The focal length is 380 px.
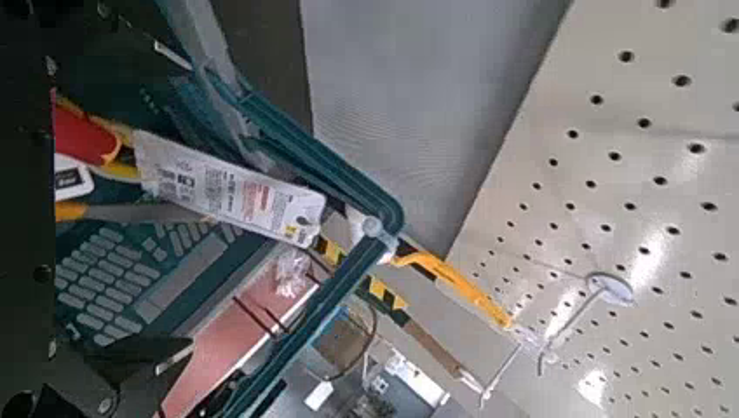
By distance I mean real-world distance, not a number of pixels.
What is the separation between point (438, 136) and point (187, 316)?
27.9cm

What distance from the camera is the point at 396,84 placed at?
372mm

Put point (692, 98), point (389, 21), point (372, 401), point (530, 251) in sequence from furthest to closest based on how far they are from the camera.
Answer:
point (372, 401) > point (530, 251) > point (389, 21) > point (692, 98)

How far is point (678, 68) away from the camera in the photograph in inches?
7.48

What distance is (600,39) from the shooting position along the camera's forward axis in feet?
0.670

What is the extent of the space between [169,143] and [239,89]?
0.319ft

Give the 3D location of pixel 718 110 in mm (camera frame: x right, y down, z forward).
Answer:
(175, -52, 190)

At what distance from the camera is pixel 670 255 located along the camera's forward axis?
0.855 feet

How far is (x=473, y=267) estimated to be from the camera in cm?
43.8

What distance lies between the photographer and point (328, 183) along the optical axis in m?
0.197

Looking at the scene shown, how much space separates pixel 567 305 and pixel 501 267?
72 millimetres

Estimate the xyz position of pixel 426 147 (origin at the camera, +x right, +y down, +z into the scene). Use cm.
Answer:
(5.8, -7.1, 40.5)

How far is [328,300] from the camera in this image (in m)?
0.158

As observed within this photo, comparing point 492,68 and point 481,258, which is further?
point 481,258

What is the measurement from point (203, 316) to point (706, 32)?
1.168 ft

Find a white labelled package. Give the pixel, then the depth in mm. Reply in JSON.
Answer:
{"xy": [227, 188], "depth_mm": 278}

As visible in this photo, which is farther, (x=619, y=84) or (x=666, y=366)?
(x=666, y=366)

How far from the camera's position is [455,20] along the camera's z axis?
0.936 feet
